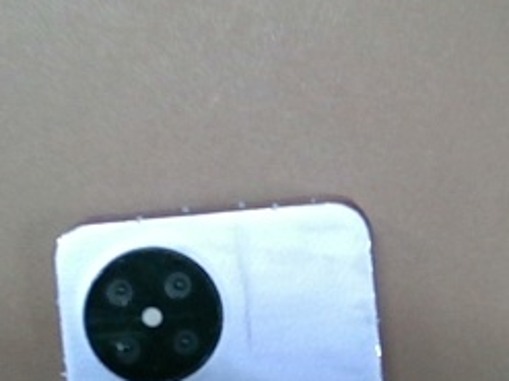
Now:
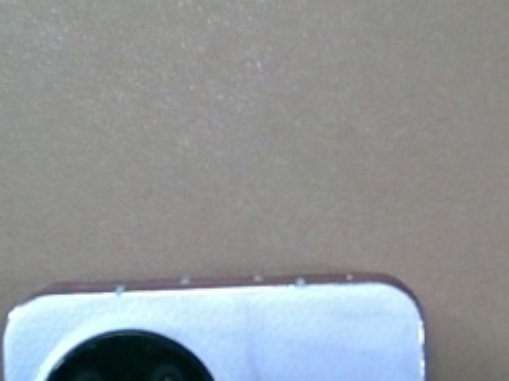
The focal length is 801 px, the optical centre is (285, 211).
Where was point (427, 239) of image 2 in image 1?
[404, 177]
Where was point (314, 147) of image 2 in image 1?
[315, 103]
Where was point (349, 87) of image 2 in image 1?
[344, 56]
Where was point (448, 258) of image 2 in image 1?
[420, 192]
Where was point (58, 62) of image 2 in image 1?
[116, 36]
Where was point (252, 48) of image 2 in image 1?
[267, 25]
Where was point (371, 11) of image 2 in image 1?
out of view
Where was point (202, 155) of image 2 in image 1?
[228, 109]
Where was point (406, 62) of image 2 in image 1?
[390, 36]
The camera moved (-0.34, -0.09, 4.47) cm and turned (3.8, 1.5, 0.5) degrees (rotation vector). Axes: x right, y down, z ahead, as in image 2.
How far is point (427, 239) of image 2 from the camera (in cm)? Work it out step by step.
Same point in image 1: (404, 177)
Lens distortion: small
Corrected for the turn = (404, 177) rotated by (-3.8, -1.5, -0.5) degrees = (382, 229)
Disparity in x = 382 − 427 = -45 px
Pixels from centre = 382 − 285 = 97 px
Depth = (focal length × move right − pixels from centre × move ahead) ÷ disparity = (801 × (-0.34) − 97 × 4.47) ÷ (-45) = (-272.34 − 433.59) ÷ (-45) = -705.93 ÷ (-45) = 15.7 cm
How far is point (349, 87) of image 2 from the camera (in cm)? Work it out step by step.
Same point in image 1: (344, 56)
Lens distortion: small
Corrected for the turn = (344, 56) rotated by (-3.8, -1.5, -0.5) degrees = (321, 110)
Disparity in x = 321 − 349 = -28 px
Pixels from centre = 321 − 285 = 36 px
Depth = (focal length × move right − pixels from centre × move ahead) ÷ disparity = (801 × (-0.34) − 36 × 4.47) ÷ (-28) = (-272.34 − 160.92) ÷ (-28) = -433.26 ÷ (-28) = 15.5 cm
